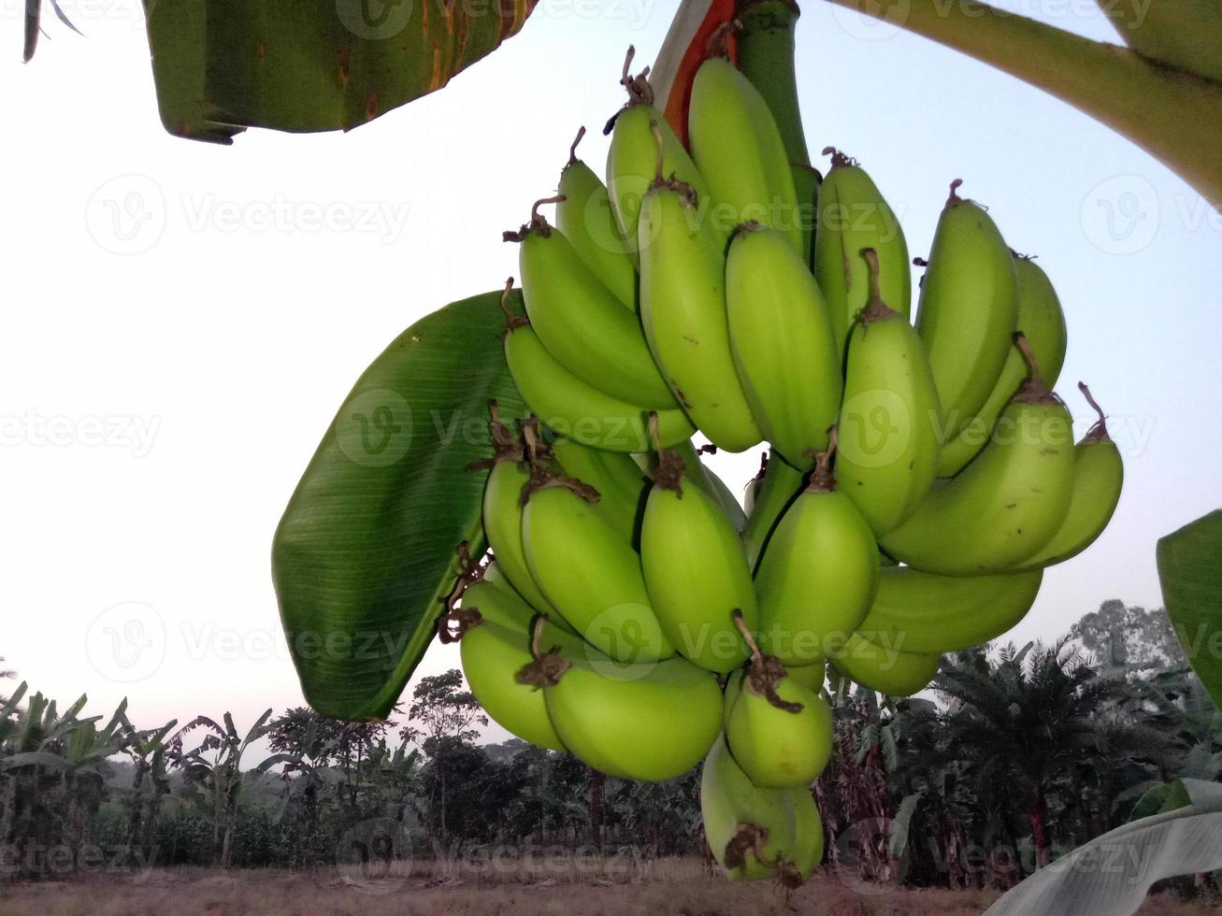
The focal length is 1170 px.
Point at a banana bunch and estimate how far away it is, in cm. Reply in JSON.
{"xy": [836, 484], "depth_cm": 55.7}
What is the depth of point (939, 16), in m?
0.641
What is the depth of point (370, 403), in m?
0.683
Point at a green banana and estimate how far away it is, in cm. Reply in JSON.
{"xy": [887, 414], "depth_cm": 53.9}
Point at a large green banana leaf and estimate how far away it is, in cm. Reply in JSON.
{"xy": [389, 509], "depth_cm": 68.1}
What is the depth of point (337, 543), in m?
0.661
